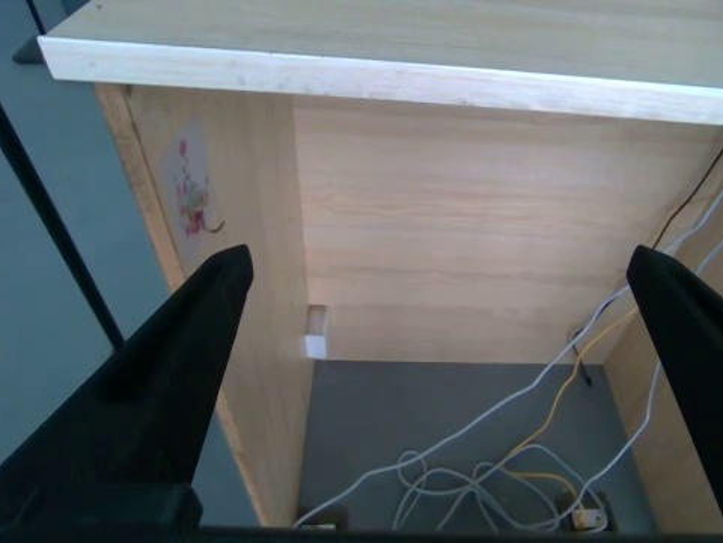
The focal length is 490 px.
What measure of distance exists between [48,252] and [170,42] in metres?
1.326

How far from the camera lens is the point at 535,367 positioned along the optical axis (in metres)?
1.192

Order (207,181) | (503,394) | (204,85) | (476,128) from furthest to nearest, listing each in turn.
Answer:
(503,394) > (476,128) > (207,181) > (204,85)

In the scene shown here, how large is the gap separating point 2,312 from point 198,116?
45.63 inches

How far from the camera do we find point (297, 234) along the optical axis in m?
0.845

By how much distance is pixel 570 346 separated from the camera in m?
1.150

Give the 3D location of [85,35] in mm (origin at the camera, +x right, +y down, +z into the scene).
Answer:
(-123, -105, 236)

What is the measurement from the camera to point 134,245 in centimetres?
133.7

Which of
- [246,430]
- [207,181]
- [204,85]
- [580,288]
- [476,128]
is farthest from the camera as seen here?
[580,288]

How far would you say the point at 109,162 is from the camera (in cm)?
150.1

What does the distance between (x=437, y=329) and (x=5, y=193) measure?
1237 mm

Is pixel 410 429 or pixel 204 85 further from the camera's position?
pixel 410 429

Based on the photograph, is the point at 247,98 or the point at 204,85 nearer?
the point at 204,85

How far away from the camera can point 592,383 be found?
45.75 inches

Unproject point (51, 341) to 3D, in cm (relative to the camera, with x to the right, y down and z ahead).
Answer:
(-70.9, 16.4, 120.4)

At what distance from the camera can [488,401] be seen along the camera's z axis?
1.130 meters

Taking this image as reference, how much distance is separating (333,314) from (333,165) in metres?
0.377

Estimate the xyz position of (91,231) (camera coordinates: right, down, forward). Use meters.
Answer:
(-0.698, -0.101, 1.358)

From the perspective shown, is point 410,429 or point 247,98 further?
point 410,429

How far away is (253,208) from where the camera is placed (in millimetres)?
542

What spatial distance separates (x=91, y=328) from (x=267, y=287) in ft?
2.612

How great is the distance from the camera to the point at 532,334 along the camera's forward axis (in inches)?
44.51

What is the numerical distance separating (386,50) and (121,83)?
0.446 feet
